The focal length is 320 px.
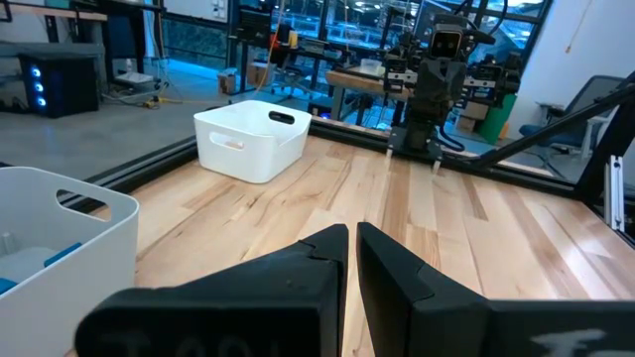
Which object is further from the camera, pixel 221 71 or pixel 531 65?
pixel 221 71

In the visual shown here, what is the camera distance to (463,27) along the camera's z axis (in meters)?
0.537

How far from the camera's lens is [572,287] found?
0.392 m

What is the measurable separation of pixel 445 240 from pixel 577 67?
4239 mm

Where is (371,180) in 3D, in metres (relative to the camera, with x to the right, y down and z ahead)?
(0.092, -0.002, 0.583)

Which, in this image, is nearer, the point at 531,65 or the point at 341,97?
the point at 341,97

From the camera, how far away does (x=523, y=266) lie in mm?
416

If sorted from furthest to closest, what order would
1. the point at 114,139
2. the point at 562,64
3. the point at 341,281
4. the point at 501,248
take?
the point at 562,64 → the point at 114,139 → the point at 501,248 → the point at 341,281

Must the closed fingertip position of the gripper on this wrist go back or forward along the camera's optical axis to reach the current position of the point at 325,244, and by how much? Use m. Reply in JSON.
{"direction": "back", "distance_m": 0.023}

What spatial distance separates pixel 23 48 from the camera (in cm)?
252.0

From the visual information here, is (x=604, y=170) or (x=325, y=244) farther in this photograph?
(x=604, y=170)

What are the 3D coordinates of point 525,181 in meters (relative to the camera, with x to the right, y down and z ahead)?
(0.442, 0.000, 0.690)

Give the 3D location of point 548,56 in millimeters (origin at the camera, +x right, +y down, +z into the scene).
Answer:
(2529, -1402, 3542)

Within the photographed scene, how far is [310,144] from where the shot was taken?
0.710 meters

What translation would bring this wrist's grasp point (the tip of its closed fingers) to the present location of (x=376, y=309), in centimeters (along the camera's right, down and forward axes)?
(0.4, 1.2, -3.1)

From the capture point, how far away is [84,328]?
0.119ft

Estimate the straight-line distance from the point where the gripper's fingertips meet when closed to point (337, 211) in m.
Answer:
0.356

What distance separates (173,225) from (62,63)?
3101 millimetres

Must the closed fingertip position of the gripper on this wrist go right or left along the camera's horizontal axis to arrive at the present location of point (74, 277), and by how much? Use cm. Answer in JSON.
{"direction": "left", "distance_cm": 16.6}

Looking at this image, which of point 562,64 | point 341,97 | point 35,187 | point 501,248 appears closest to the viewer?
point 35,187

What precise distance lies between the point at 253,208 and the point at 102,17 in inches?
141.35

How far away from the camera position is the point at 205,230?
37.1 centimetres

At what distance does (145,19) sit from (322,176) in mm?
4283

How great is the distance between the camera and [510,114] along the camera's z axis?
3.744 meters

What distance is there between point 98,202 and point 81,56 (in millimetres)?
3137

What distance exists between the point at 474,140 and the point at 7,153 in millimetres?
4183

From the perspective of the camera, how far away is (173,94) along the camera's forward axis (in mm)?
3720
